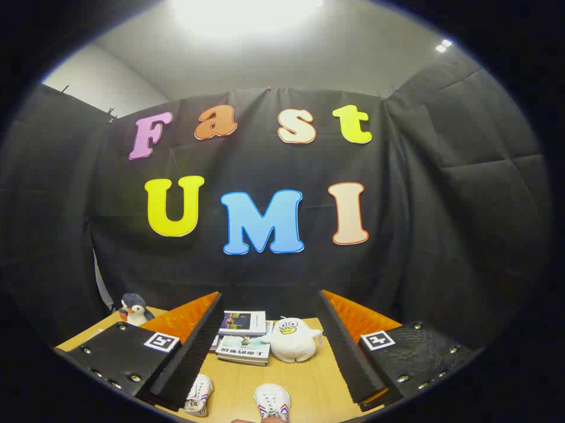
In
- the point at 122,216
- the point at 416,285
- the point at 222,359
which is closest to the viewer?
the point at 222,359

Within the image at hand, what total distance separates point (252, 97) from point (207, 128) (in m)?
0.297

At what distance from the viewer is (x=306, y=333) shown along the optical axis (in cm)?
45.0

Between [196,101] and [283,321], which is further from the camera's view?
[196,101]

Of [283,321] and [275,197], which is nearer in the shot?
[283,321]

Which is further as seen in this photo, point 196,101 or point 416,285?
point 196,101

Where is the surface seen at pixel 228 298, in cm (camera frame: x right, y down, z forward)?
(-24.1, 44.9, 76.0)

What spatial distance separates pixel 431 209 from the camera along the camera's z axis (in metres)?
0.666

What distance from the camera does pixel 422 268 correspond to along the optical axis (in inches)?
26.36

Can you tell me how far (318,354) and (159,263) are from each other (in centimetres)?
81.9

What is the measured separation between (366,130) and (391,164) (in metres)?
0.226

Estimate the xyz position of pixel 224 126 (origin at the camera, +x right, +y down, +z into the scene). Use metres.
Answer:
(-0.269, -0.468, 0.810)

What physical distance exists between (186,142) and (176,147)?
0.202 feet

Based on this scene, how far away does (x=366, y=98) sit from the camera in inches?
32.22

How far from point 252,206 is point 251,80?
1.798 m

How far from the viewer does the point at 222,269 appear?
767mm

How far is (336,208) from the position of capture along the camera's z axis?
2.587 ft

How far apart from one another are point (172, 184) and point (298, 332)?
849mm

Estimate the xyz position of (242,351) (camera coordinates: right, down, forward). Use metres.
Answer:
(-0.112, 0.476, 0.420)

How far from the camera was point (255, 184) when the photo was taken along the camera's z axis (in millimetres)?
788

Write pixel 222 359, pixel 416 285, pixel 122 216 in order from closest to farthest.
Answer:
pixel 222 359
pixel 416 285
pixel 122 216

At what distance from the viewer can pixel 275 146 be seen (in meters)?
0.799

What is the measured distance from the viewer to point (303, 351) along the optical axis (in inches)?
16.32
